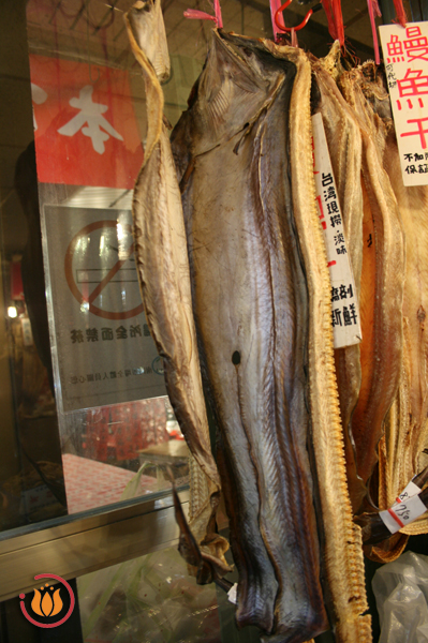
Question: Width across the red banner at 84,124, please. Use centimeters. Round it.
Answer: 23

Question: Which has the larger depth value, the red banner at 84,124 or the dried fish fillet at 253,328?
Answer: red banner

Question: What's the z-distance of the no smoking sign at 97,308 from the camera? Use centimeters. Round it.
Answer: 119

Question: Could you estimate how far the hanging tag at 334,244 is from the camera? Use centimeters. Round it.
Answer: 86

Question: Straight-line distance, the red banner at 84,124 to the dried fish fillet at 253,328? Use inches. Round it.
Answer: 28

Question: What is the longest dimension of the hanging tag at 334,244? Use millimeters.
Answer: 362

